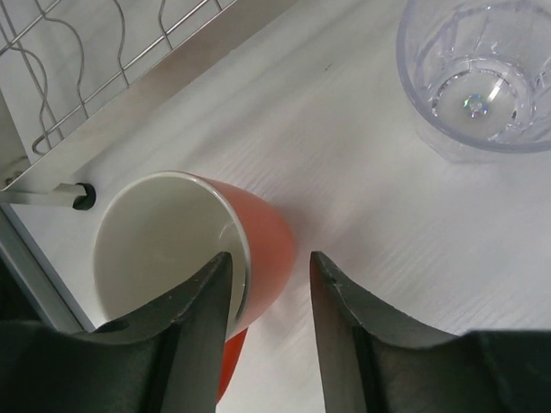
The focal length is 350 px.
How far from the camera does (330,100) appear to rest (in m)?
0.23

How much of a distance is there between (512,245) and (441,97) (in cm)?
9.5

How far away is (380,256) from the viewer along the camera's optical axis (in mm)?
219

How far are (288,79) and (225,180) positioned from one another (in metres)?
0.08

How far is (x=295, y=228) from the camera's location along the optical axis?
0.780ft

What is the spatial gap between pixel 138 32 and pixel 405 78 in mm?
240

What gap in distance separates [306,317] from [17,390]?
0.703 feet

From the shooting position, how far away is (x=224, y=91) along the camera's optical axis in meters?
0.26

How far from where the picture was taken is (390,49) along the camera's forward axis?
22.2 cm

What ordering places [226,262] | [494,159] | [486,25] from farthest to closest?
[494,159] > [486,25] > [226,262]

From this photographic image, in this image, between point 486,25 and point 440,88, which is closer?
point 486,25

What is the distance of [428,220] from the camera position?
0.690 ft

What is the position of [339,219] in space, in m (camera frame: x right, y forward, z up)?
(0.041, 0.228, -0.009)

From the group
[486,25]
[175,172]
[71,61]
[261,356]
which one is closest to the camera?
[175,172]

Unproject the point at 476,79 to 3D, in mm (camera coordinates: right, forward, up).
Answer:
(118, 205, 74)

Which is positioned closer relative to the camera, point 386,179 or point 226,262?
point 226,262

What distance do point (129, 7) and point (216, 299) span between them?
11.22 inches

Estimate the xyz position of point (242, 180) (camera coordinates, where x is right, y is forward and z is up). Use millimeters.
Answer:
(-24, 253, 18)

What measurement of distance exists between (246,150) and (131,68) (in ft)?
0.41

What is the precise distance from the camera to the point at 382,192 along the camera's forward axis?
0.22 meters

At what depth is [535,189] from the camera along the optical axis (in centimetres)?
19.2

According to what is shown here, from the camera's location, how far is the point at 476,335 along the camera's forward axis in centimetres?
3.4

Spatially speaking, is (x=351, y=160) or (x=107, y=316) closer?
(x=107, y=316)
